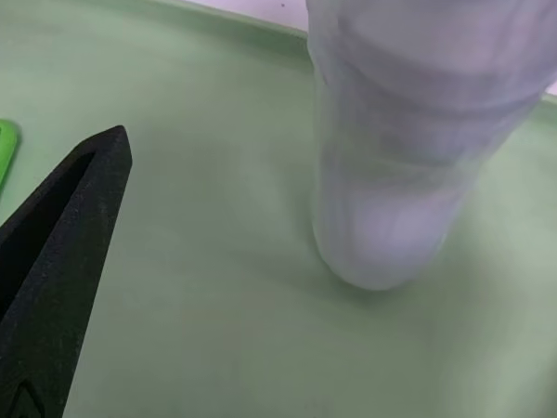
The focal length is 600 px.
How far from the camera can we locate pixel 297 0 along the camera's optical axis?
0.738 feet

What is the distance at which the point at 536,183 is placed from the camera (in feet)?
0.627

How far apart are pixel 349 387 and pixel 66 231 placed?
11.0 cm

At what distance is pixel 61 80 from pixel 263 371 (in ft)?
0.406

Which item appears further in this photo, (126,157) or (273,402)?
(273,402)

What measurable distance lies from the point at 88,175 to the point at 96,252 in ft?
0.043

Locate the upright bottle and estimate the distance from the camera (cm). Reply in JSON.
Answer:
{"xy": [397, 112], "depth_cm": 8.6}

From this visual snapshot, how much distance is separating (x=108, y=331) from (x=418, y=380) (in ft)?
0.303

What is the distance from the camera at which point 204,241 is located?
19.2cm

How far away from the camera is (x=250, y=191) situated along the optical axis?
19.7cm

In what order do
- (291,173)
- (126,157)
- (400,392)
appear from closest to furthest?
(126,157)
(400,392)
(291,173)

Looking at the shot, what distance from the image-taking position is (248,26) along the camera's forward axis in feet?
0.694

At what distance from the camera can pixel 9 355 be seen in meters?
0.073

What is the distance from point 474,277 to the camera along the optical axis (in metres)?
0.183

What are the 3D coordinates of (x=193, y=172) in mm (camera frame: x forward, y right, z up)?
(200, -28, 12)

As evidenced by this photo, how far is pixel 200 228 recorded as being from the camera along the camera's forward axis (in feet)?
0.635

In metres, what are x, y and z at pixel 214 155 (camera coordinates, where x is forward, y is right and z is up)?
(0.202, -0.021, 0.018)

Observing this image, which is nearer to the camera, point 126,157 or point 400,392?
point 126,157
